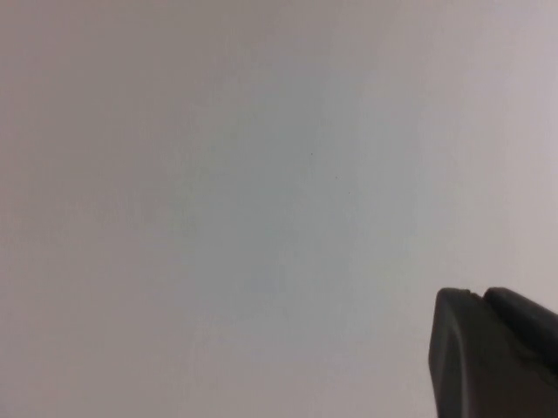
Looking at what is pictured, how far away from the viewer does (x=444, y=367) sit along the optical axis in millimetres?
107

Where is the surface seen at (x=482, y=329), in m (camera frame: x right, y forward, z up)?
(0.037, 0.095, -0.020)

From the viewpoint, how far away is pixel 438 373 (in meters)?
0.11

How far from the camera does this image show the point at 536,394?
75 mm

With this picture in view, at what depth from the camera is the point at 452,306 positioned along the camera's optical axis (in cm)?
10.5

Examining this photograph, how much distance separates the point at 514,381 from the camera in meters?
0.08

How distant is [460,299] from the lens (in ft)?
0.36

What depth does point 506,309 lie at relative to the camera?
10.3cm

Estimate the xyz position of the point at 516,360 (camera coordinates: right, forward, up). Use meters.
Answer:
(0.039, 0.085, -0.023)

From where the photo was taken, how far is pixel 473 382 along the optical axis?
0.261 ft

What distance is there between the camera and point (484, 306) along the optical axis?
4.12 inches

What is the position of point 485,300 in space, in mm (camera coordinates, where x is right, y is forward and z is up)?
(43, 108, -17)
